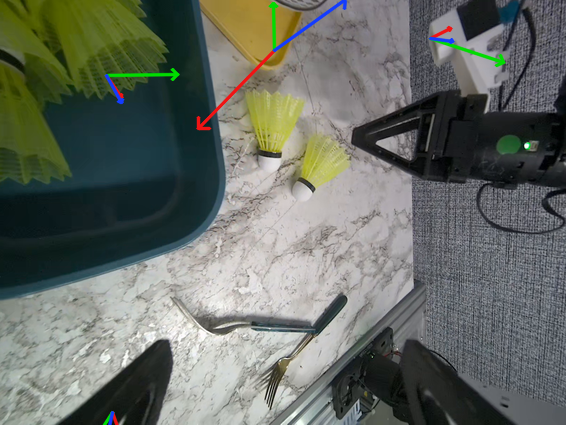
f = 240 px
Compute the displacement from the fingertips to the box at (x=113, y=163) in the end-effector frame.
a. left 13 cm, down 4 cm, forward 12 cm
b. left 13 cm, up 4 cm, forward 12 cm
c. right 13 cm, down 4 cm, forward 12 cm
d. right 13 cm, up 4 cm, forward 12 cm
b
